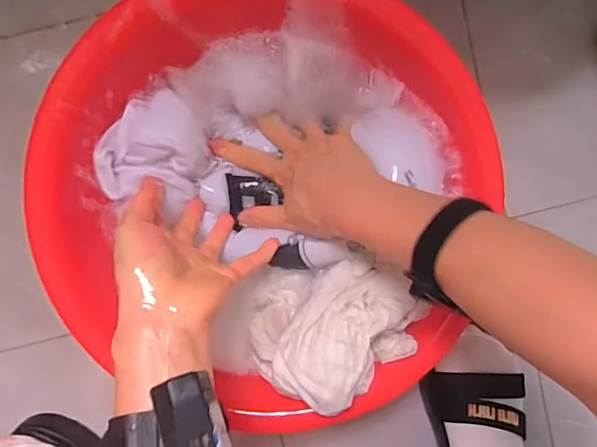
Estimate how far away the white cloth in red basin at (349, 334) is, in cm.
45.7
